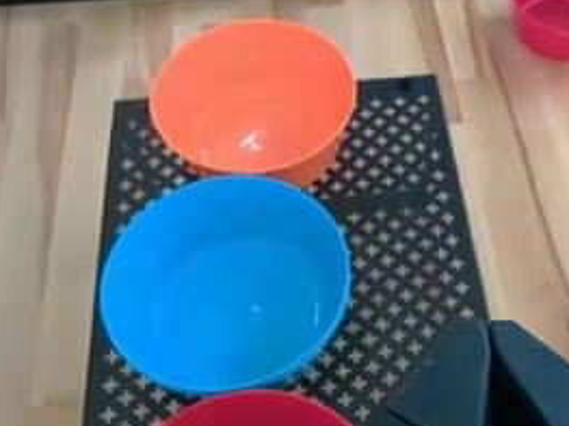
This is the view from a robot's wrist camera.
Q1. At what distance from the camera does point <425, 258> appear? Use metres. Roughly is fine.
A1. 0.41 m

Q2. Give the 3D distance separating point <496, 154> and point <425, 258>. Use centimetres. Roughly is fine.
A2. 24 cm

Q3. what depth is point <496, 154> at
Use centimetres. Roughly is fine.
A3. 61 cm

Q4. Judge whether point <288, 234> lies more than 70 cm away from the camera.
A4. No

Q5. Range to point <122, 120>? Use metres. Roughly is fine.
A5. 0.49 m

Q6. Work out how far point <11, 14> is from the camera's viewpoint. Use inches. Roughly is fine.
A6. 30 in

